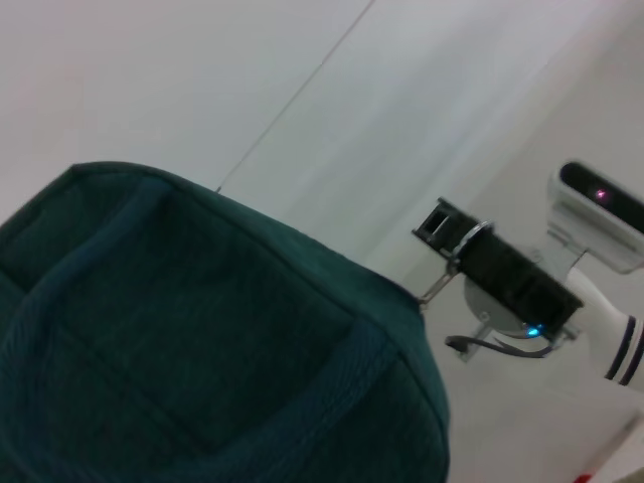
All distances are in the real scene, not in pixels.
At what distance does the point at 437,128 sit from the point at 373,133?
208 mm

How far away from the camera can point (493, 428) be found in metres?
1.604

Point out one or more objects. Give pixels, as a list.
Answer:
- bag (201, 342)

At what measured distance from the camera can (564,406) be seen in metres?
1.579

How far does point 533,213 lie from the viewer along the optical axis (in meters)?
1.588

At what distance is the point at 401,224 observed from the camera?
1302mm

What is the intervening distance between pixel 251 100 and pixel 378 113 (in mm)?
274

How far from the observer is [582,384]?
1575 mm

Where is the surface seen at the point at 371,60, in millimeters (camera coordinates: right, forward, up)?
(70, 763, 227)

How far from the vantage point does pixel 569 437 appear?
1.574 metres

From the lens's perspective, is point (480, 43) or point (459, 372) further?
point (459, 372)

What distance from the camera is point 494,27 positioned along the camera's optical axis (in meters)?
0.949

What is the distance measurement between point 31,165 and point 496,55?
0.786 m

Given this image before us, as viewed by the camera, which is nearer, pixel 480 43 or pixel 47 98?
pixel 47 98

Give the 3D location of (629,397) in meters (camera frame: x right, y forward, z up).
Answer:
(0.790, 1.558, -0.388)

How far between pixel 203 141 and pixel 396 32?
290 mm

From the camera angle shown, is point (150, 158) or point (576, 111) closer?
point (150, 158)

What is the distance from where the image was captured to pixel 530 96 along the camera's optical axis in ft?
4.391
